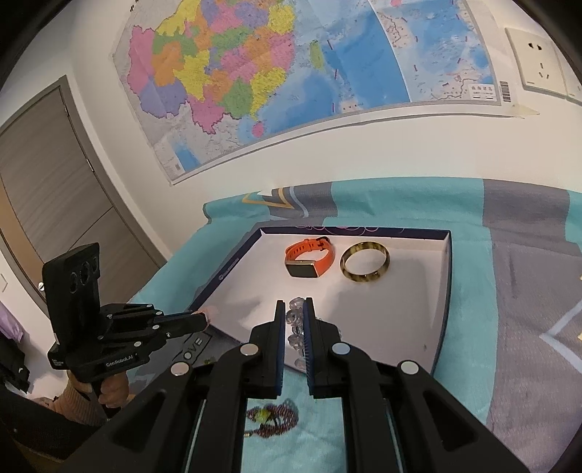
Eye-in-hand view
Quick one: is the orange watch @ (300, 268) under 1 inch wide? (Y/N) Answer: N.
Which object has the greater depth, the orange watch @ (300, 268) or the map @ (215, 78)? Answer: The map.
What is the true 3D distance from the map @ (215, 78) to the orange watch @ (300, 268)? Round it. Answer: ~41 centimeters.
